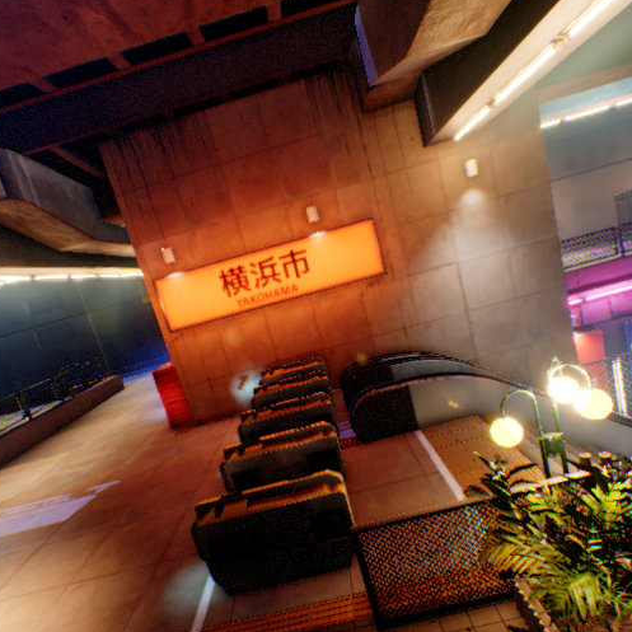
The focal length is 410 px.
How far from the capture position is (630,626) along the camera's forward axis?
3.07 metres

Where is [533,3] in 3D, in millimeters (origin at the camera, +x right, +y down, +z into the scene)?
(3037, -4338, 6180)

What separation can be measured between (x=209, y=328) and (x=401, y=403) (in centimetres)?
675

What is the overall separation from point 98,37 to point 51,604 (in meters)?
8.32

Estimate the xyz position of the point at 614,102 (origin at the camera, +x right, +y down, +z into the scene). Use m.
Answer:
(14.70, -10.38, 21.41)

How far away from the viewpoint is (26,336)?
37.1 metres

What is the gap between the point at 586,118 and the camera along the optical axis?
36276 mm

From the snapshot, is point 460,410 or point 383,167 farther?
point 383,167

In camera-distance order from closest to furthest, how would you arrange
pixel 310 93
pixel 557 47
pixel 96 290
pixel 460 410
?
pixel 557 47 < pixel 460 410 < pixel 310 93 < pixel 96 290

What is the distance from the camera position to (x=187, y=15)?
6.15 meters

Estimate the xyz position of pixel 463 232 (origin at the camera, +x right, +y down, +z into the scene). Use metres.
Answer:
(4.33, -2.41, 12.37)

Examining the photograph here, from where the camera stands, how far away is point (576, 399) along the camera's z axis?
3.80m

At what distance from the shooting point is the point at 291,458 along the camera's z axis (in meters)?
6.66

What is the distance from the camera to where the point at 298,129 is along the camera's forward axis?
1201 cm

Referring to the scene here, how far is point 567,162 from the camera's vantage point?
120 ft

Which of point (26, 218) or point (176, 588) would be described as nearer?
point (176, 588)

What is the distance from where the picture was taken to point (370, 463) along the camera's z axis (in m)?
7.50

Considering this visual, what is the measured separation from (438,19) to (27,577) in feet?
37.0

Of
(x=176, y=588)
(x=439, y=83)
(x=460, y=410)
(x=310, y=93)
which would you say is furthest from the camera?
(x=310, y=93)

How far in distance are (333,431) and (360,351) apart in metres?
6.04

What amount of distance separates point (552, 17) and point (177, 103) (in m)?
9.46

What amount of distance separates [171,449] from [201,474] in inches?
106
